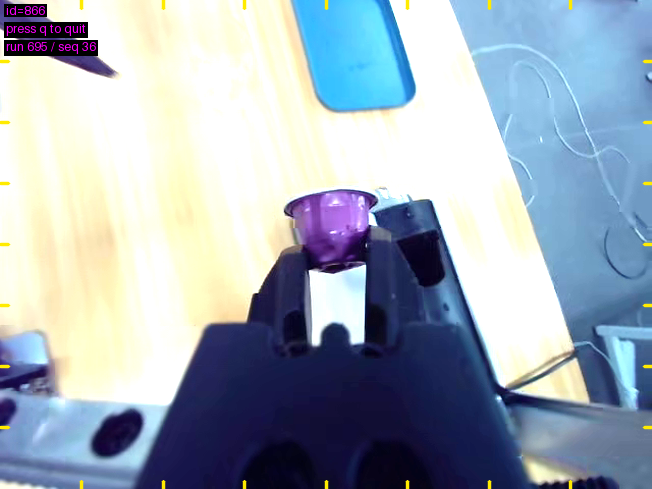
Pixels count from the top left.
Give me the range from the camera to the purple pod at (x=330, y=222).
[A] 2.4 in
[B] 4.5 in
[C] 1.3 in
[B] 4.5 in
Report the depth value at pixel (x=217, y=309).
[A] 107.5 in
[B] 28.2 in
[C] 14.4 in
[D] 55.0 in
[C] 14.4 in
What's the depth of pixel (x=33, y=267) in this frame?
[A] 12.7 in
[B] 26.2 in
[A] 12.7 in
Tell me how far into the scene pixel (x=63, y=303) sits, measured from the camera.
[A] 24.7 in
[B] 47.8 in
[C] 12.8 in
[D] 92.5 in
[C] 12.8 in
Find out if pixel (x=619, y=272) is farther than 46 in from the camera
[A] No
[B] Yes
[B] Yes
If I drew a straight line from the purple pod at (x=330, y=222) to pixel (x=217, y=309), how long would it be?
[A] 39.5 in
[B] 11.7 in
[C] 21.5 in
[B] 11.7 in
